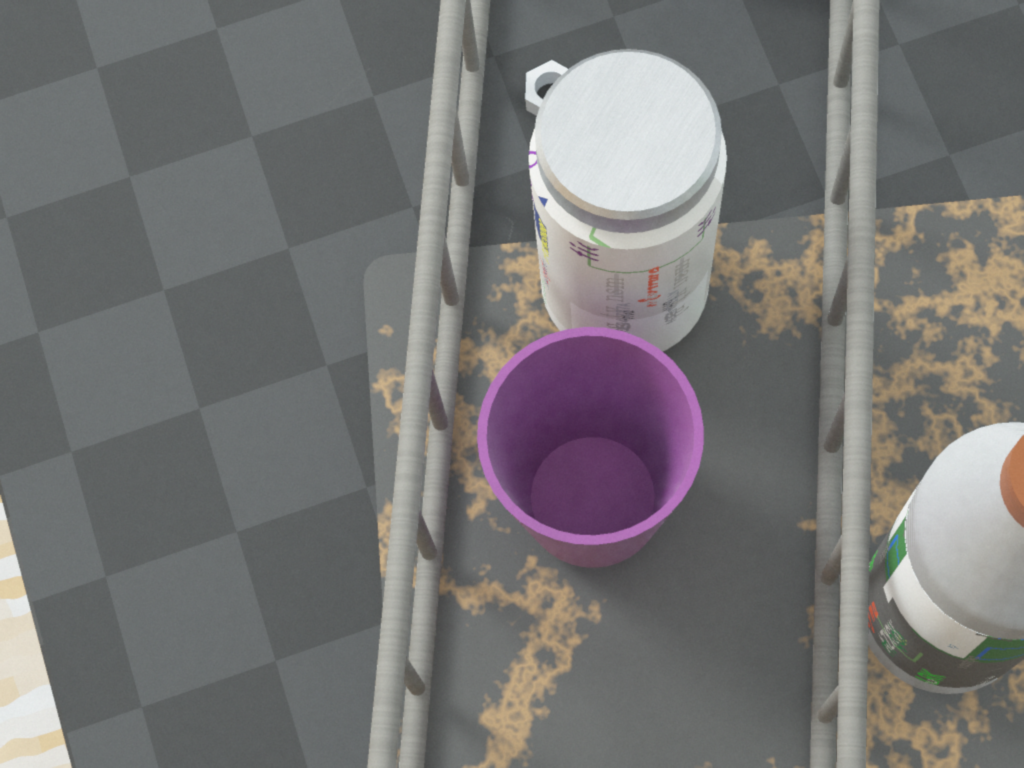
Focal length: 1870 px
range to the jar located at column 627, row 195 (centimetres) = 56.9
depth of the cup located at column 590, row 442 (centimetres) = 68.4
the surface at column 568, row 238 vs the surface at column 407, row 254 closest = surface at column 568, row 238
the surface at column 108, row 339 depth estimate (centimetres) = 71.3
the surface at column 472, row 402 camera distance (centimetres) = 69.6
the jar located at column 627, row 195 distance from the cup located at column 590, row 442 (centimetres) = 14.0
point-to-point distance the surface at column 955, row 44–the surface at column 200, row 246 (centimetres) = 30.5
